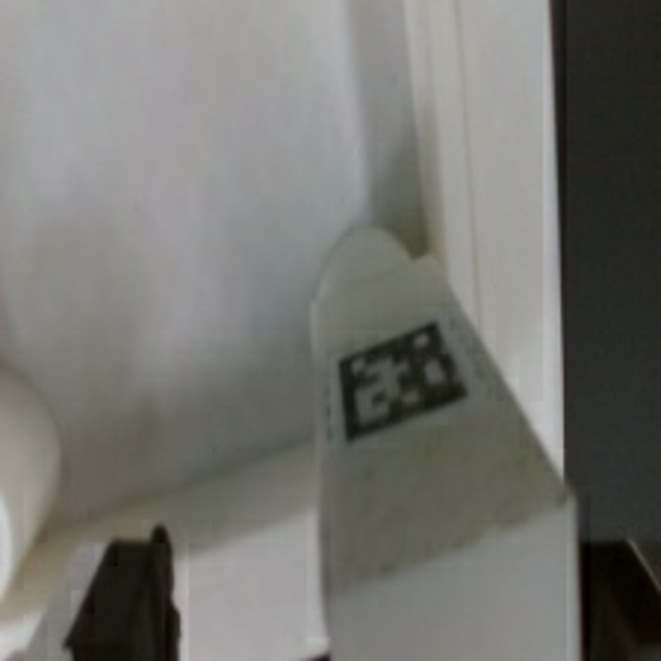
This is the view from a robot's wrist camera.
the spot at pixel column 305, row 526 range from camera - 12.6 centimetres
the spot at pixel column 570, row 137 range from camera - 14.0 centimetres
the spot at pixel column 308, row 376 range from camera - 14.5 centimetres
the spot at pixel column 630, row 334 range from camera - 15.3 centimetres
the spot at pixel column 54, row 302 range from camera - 13.7 centimetres
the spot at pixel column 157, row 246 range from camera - 13.6 centimetres
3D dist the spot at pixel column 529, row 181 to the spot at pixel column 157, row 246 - 10.1 centimetres
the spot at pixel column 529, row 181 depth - 11.1 centimetres
